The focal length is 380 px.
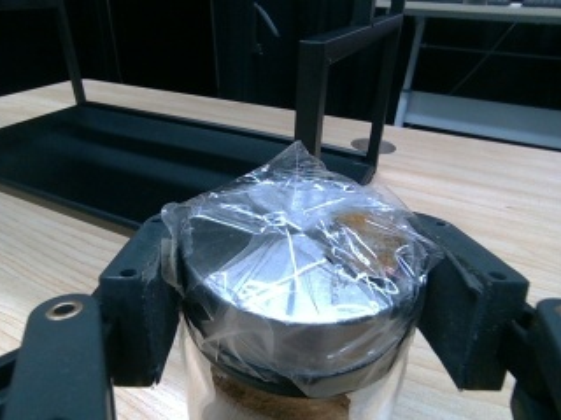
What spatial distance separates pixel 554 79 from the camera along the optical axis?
3.462ft

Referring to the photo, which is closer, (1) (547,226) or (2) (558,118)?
(1) (547,226)

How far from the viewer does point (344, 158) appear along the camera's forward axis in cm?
21.4

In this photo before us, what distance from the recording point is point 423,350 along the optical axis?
0.314ft

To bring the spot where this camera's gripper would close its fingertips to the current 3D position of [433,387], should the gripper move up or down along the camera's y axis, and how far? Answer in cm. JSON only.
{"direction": "down", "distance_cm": 3.6}

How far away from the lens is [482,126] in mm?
1184

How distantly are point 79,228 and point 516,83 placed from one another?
50.01 inches

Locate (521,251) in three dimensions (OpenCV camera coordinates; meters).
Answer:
(0.089, 0.015, 0.145)

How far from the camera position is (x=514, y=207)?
17.6cm

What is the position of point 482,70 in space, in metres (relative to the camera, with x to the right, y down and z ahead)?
(0.590, -0.408, 1.139)

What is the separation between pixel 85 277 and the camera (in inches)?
4.59

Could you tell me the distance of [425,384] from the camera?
0.305 ft

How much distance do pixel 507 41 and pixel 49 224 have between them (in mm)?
1272

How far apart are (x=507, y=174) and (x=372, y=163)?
0.235 ft

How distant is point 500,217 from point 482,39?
1.165 meters

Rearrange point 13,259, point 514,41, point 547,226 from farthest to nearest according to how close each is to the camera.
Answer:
point 514,41 > point 547,226 > point 13,259

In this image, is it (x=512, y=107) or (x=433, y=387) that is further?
(x=512, y=107)

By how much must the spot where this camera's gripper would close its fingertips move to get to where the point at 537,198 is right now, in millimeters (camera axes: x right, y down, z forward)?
(118, -12, 73)

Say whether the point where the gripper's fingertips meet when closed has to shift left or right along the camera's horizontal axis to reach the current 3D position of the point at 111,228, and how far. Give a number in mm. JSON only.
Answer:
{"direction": "left", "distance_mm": 66}

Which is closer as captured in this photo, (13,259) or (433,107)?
(13,259)

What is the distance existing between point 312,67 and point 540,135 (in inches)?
48.55

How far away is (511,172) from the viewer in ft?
0.695

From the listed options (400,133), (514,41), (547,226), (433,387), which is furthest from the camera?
(514,41)

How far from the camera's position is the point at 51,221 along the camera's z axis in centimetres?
14.2

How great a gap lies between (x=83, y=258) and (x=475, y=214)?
0.515 ft

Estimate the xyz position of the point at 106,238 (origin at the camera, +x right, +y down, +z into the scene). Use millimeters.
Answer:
(-63, 11, 135)

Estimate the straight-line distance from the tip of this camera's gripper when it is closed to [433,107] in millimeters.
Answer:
1269
